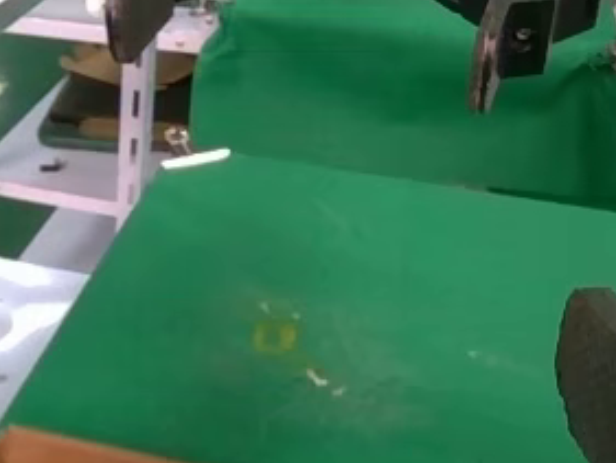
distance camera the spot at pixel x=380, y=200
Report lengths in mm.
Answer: 962 mm
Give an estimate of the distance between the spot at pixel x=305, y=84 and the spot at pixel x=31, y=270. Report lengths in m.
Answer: 0.630 m
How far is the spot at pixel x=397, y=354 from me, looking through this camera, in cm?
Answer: 75.6 cm
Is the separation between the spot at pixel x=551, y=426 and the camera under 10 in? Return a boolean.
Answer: false
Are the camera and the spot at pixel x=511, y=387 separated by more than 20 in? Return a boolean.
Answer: true
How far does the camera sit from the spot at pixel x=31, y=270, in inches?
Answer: 39.2 in
